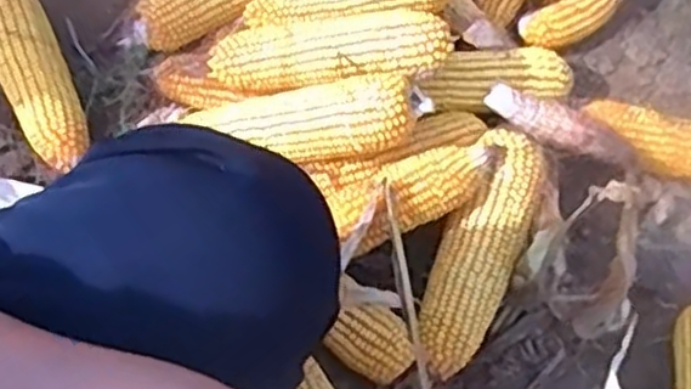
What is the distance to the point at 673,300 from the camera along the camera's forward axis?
82.8cm

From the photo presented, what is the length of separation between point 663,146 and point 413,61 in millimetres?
267

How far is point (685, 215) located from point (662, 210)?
0.026 m

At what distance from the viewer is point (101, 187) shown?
1.184 feet

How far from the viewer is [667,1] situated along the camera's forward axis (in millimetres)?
889

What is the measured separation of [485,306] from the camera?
70.6 cm

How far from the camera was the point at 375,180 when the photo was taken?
0.672 metres

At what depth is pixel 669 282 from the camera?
32.92 inches

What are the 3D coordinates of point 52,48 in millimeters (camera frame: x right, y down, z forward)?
(-279, -139, 747)

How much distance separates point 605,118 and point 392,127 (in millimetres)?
234

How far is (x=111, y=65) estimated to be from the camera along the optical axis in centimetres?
77.7

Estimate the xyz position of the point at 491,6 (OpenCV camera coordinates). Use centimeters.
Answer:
(15.2, -20.0, 86.9)

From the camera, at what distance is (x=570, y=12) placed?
0.846 m

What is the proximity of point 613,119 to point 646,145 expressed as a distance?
0.038 meters

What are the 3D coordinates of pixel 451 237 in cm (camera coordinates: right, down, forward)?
(8.7, 3.4, 71.0)

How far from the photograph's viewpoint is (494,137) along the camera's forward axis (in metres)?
0.710

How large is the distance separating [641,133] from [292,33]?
34.9 centimetres
